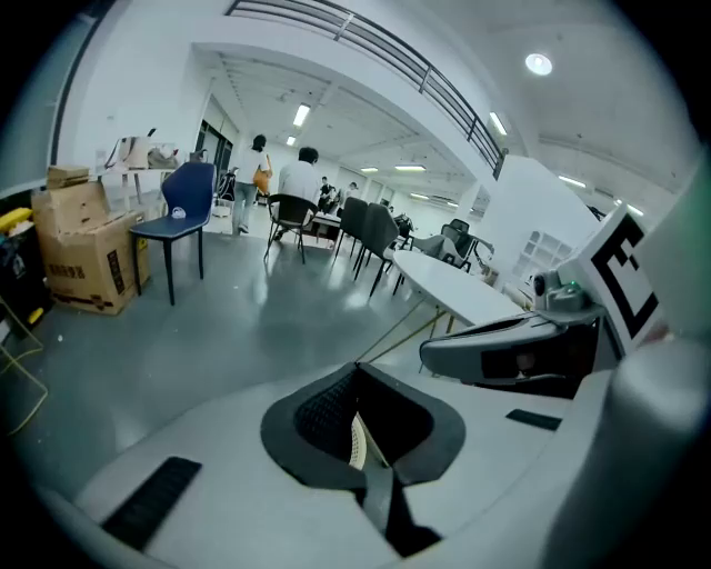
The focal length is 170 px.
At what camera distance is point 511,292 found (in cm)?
74.7

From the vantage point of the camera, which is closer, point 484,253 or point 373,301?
point 373,301

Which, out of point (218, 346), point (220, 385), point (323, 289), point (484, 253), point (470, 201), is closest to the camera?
point (220, 385)

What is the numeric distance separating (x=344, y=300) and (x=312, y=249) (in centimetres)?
124.9

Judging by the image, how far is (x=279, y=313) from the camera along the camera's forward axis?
1059 millimetres

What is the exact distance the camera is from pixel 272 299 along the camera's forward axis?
1.16 meters

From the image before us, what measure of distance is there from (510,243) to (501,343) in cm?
478.7

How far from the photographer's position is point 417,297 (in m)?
2.08

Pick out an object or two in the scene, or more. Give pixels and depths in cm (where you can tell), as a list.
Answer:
- blue chair [183, 206]
- grey floor [222, 333]: 75.5 cm

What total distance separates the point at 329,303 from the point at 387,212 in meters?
0.90

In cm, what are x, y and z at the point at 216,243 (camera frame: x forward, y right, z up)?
(160.3, -161.0, 40.8)

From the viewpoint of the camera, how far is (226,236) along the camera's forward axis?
1.88m

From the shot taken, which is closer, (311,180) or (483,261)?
(311,180)

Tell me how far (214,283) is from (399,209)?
5805mm

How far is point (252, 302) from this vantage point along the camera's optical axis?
1057 millimetres

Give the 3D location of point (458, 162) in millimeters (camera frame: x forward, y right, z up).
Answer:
(2821, 2200, 2482)

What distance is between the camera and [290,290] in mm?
1343

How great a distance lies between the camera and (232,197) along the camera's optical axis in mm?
2196
